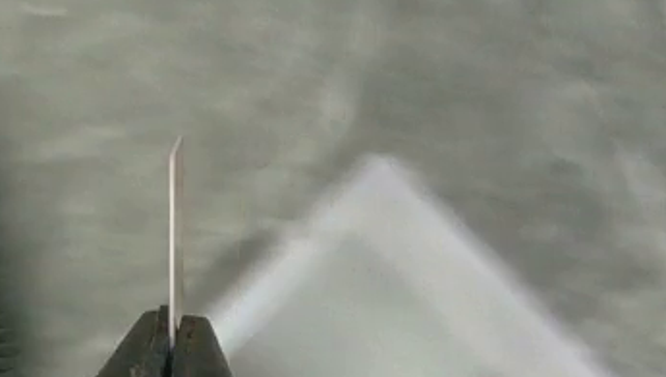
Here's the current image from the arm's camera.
Looking at this photo, what's the depth of point (390, 194)? No need to be exact.

36cm

Find the real distance, not the image one, between point (649, 144) and point (663, 70). No need to be exact.

3cm

Can you estimate how far point (466, 376) is from point (628, 337)? No need to be exact.

7cm

Is the camera more than 72cm away from point (466, 376)?

no

is point (663, 70) closer than 30cm to the camera

no

depth from camera for point (628, 337)
No need to be exact.

37cm

Is point (118, 4) more than 20cm from where the picture was taken?

yes

